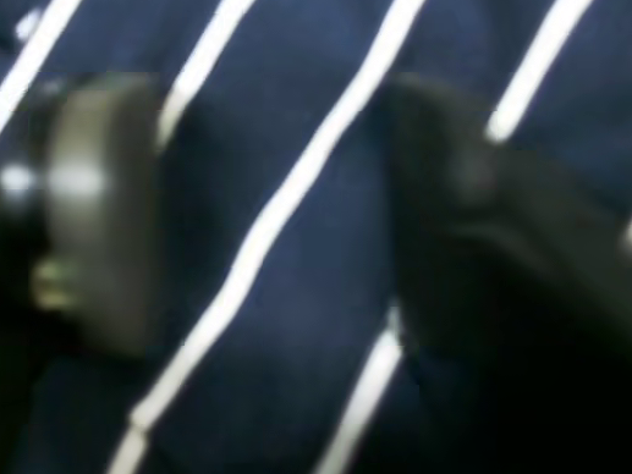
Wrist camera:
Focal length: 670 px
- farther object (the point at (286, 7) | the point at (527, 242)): point at (286, 7)
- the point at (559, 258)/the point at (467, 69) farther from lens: point at (467, 69)
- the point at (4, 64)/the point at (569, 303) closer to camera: point at (569, 303)
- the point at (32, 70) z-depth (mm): 115
